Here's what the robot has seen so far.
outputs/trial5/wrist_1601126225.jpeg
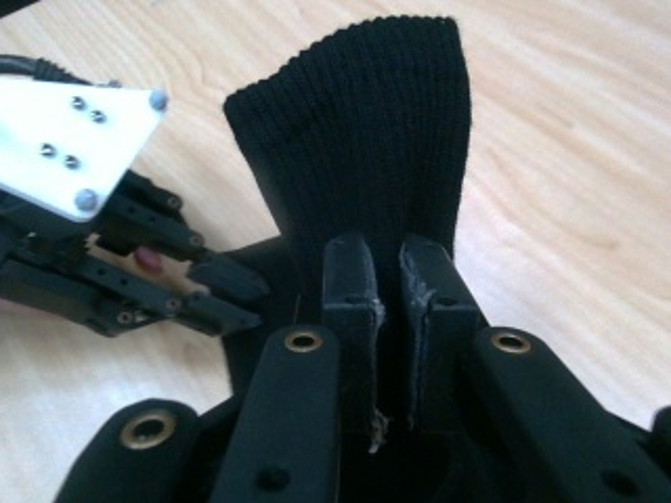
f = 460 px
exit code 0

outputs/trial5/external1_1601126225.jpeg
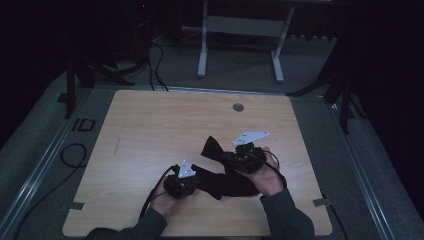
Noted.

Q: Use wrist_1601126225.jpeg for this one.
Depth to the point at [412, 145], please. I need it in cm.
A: 11.6
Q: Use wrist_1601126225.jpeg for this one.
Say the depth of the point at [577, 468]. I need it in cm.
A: 4.8
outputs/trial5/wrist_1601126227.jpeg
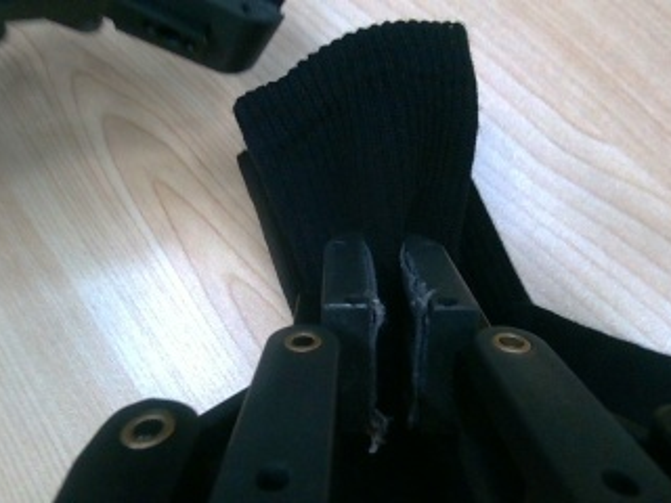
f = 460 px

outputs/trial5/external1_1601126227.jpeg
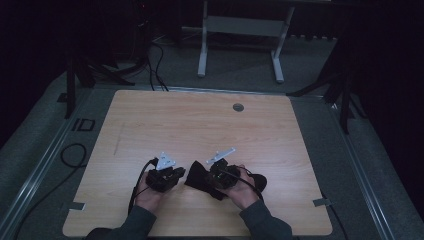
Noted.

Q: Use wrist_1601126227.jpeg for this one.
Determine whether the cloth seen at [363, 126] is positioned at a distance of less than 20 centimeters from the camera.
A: Yes
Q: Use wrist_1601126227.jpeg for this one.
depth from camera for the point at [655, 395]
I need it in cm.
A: 11.3
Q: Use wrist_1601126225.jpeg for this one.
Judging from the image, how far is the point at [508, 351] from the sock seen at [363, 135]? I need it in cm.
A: 6.5
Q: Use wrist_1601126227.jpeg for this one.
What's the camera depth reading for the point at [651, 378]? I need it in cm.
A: 11.6
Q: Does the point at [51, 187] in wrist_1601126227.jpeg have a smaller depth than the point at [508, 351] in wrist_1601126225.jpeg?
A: No
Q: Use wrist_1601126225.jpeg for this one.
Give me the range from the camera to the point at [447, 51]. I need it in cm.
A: 11.8
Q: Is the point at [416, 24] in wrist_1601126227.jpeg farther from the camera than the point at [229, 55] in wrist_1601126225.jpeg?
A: No
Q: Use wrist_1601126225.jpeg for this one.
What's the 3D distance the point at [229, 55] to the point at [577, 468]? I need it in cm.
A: 38.3
